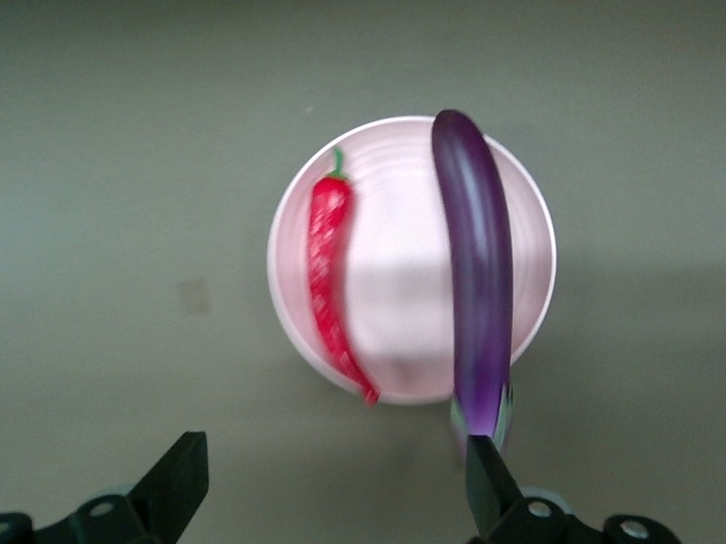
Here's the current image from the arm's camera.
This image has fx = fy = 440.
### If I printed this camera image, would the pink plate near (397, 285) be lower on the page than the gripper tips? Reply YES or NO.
NO

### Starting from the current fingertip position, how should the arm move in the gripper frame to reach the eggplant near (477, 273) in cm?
7.6 to the right; 5.5 up; 10.5 forward

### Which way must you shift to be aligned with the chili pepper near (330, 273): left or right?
left

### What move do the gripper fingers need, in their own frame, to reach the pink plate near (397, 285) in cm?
3.3 to the right; 4.2 up; 16.5 forward

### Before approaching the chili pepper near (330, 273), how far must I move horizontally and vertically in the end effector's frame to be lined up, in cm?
1.5 to the left; 5.2 up

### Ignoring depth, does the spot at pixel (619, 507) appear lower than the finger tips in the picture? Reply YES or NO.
YES

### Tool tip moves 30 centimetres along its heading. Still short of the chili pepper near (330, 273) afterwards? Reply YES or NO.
NO

